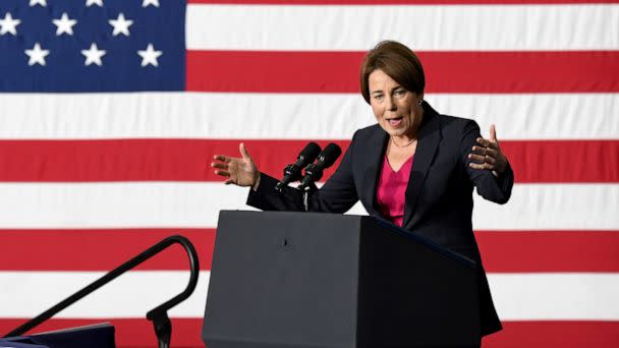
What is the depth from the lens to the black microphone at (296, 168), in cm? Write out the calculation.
Edge pixels: (319, 145), (277, 189)
Real size parallel to the image plane ≈ 18.8 cm
Size in the image = √((319 - 277)² + (189 - 145)²) = 61 px
Focal length ≈ 3260 px
Depth = focal length · real size / size in the image = 3260 · 18.8 / 61 = 1004.7 cm
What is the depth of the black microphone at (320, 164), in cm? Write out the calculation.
Edge pixels: (338, 145), (299, 188)
Real size parallel to the image plane ≈ 18.0 cm
Size in the image = √((338 - 299)² + (188 - 145)²) = 58 px
Depth = focal length · real size / size in the image = 3260 · 18.0 / 58 = 1011.7 cm
